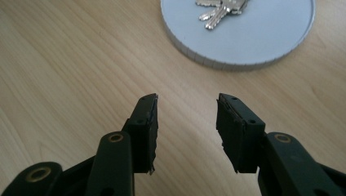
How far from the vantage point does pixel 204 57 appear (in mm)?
180

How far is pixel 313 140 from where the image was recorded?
0.163 metres

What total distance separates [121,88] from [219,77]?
10.4cm

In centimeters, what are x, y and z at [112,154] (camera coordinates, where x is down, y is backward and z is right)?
(1.9, -6.0, -2.0)

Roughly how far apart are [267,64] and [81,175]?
185 mm

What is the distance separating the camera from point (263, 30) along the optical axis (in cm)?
18.7

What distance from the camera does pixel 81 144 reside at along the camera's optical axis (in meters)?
0.173

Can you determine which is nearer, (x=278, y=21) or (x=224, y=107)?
(x=224, y=107)

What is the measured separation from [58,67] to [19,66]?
47 mm

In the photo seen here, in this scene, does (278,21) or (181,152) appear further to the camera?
(278,21)

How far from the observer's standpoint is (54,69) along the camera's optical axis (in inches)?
7.84

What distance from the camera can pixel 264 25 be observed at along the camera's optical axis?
0.189m

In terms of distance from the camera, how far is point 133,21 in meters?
0.212

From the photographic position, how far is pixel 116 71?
0.194 metres

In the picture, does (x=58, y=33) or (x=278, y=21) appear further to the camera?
(x=58, y=33)

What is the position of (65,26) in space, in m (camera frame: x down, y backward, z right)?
(-0.087, -0.216, -0.132)

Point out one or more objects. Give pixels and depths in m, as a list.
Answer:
- light grey stand (261, 45): 0.181 m

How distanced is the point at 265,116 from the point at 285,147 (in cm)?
12.1
